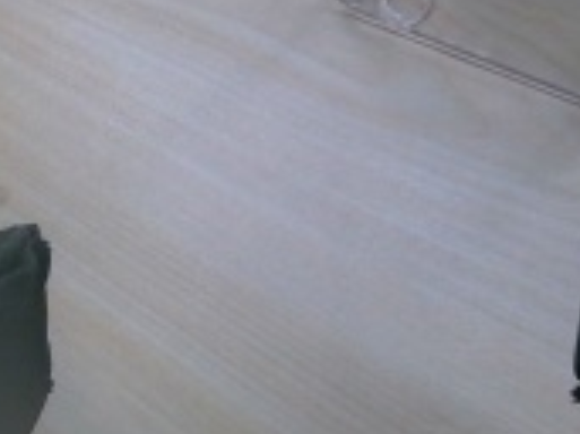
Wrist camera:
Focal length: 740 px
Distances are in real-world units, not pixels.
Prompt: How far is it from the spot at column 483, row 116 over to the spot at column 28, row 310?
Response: 140 mm

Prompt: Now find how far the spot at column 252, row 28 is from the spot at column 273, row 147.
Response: 37 mm

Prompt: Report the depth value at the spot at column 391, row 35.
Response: 205 mm

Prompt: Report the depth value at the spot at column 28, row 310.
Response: 87 mm

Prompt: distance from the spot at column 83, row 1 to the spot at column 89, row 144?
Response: 48 mm

